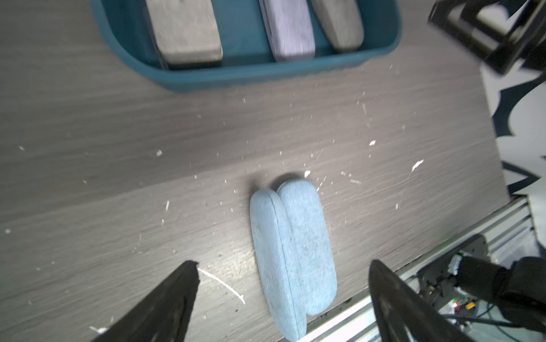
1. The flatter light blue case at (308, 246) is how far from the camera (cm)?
24.0cm.
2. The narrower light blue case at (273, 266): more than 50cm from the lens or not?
No.
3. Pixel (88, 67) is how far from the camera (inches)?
8.1in.
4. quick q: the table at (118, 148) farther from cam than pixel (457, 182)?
No.
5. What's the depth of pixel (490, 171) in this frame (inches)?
17.6in.
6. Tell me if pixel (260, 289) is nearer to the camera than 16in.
Yes.
